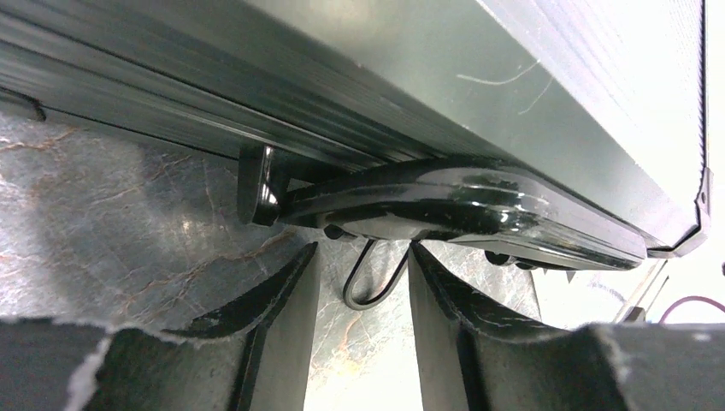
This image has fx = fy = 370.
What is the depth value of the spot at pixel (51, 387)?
3 cm
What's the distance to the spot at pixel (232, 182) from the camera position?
13 cm
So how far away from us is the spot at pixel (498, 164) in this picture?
7 cm
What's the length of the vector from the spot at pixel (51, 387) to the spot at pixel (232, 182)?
11 cm
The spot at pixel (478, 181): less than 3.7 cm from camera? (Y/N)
N
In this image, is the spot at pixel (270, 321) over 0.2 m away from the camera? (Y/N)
N
